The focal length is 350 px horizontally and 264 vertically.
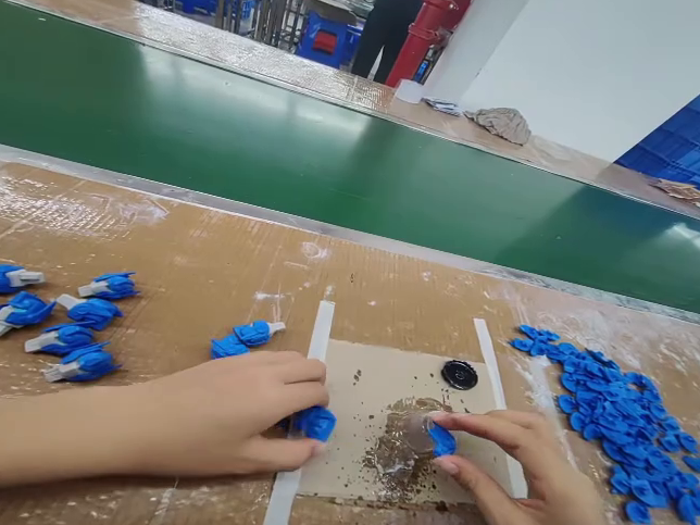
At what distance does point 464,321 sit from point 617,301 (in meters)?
0.313

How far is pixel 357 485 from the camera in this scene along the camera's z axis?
0.225 meters

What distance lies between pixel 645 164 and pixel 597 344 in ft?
6.215

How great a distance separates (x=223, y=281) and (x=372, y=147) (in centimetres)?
193.6

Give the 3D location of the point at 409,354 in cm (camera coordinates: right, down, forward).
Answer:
(5.6, 11.5, 32.0)

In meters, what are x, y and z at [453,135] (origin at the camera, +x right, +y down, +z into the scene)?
(0.272, -0.437, 0.922)

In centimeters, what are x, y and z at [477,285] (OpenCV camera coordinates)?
(16.2, 4.0, 43.9)

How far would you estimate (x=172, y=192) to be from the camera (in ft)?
1.331

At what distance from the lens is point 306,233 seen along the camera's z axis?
1.363 ft

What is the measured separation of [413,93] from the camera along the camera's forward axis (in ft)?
3.612

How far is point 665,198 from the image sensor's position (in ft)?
3.958

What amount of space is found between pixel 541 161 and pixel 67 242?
3.790 feet

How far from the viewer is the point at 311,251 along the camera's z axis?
391 millimetres

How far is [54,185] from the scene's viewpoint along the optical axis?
35.9 centimetres

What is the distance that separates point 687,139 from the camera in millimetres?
1538

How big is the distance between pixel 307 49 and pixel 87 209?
10.315 ft

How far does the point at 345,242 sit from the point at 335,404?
238mm

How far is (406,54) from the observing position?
1.617 meters
